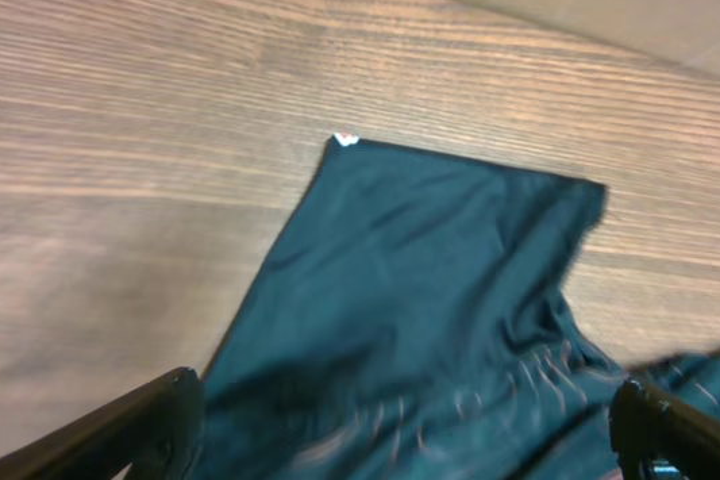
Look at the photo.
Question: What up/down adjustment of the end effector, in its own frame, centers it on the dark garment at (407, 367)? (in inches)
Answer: 4.2in down.

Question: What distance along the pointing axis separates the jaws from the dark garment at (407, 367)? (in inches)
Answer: 4.8in.

